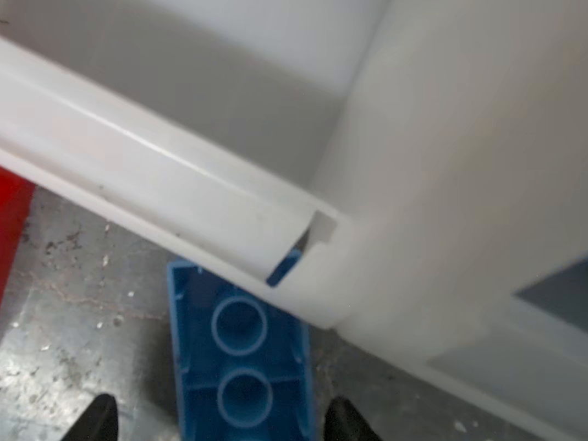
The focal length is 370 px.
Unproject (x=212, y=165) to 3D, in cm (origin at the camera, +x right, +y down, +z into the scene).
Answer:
(-1.4, -0.9, 6.2)

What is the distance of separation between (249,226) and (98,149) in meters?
0.031

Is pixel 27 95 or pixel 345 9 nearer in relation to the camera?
pixel 27 95

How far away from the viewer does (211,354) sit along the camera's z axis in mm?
91

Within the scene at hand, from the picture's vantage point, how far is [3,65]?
0.055 metres

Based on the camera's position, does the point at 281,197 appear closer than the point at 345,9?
Yes

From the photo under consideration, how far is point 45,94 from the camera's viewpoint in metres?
0.057

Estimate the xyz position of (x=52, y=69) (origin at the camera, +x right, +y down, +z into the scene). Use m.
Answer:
(-0.042, -0.025, 0.056)

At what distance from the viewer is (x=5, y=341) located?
9.6cm

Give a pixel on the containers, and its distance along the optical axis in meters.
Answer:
(119, 146), 0.061 meters

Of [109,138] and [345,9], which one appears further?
[345,9]

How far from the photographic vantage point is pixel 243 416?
0.285ft

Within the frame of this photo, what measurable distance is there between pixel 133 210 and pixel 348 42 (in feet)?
0.250

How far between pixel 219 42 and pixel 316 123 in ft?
0.115

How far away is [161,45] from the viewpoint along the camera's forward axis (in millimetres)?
98

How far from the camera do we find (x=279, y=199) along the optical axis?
0.065 m

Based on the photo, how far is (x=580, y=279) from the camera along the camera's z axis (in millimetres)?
124

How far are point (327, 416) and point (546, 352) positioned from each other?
49mm
